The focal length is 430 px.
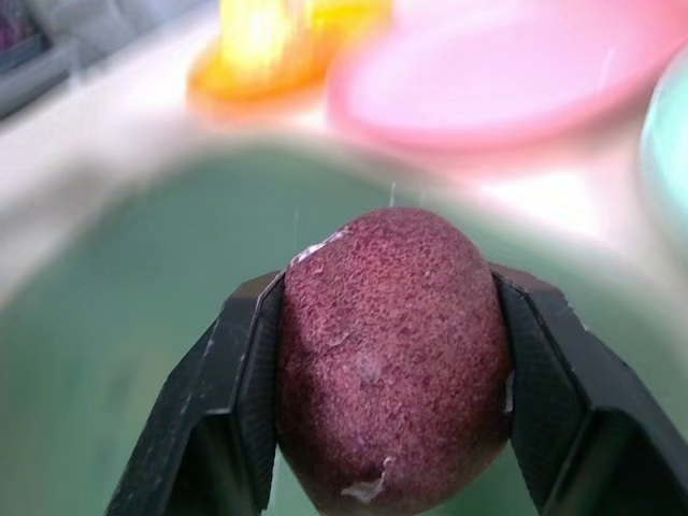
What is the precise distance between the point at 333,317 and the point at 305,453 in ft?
0.078

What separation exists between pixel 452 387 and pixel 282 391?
0.097ft

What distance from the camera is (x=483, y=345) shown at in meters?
0.074

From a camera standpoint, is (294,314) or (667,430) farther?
(294,314)

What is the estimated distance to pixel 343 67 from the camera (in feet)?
0.985

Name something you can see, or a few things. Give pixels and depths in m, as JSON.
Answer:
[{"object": "maroon-red ball", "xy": [392, 356], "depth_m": 0.071}]

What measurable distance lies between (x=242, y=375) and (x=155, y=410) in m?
0.014

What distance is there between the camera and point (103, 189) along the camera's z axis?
0.326m

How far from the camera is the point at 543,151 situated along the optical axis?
0.619ft

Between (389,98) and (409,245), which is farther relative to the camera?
(389,98)

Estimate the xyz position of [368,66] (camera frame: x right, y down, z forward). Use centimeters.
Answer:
(2.1, -13.6, 30.0)

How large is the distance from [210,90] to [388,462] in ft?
1.171

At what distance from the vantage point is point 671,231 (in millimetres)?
139

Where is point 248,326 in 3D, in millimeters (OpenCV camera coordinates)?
(-15, 12, 73)

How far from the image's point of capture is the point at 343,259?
8.3 centimetres

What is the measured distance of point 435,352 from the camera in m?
0.071

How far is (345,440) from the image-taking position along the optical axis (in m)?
0.069
